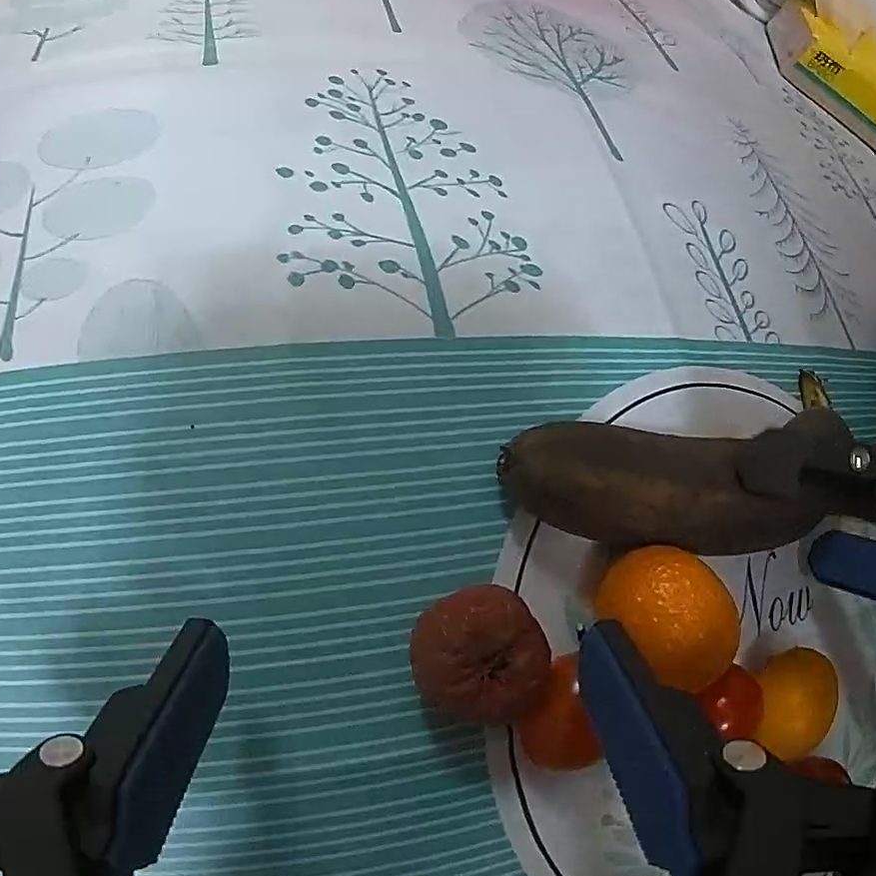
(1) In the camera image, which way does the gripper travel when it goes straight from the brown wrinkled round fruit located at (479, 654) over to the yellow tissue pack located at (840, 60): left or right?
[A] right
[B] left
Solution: [A]
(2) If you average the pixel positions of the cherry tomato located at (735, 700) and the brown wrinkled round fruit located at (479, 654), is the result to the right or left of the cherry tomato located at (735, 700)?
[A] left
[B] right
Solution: [A]
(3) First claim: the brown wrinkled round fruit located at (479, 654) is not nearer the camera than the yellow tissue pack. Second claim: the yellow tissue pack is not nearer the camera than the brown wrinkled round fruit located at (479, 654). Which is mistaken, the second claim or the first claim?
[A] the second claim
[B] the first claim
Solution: [B]
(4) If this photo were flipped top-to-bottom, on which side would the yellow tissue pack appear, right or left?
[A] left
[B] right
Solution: [B]
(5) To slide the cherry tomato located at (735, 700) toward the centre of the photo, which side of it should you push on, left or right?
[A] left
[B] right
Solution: [B]
